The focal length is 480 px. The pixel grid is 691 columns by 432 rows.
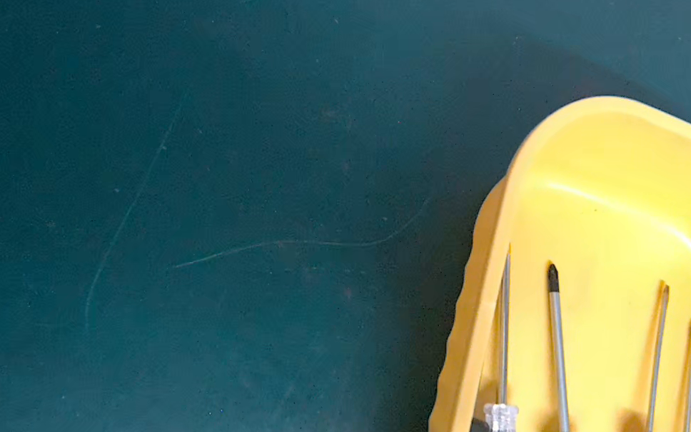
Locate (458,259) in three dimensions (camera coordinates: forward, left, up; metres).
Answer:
(0.212, -0.052, -0.019)

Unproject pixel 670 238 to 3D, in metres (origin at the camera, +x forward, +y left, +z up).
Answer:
(0.218, -0.169, -0.010)

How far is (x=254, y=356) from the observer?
0.658 feet

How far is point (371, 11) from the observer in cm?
23.0

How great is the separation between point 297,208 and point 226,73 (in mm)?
60

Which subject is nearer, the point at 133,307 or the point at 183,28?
the point at 133,307

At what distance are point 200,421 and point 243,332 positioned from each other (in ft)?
0.110

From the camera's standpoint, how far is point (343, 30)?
0.746 ft

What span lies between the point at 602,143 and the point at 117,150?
193mm

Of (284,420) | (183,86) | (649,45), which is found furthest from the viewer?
(649,45)

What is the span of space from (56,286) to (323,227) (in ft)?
0.312

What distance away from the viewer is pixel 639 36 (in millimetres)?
242

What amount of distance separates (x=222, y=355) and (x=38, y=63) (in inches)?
4.82

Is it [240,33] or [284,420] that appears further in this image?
[240,33]

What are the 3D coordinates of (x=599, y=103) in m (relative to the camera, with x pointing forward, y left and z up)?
(0.163, -0.093, 0.039)

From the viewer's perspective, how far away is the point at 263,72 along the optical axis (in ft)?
0.725

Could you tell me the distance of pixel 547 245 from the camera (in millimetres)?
213

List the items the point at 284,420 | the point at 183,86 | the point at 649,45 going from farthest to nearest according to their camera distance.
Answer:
the point at 649,45 > the point at 183,86 > the point at 284,420

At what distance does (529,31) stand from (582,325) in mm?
142

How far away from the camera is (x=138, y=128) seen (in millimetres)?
213

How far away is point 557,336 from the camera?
203 millimetres

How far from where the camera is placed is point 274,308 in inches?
8.04

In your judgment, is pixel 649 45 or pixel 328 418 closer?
pixel 328 418
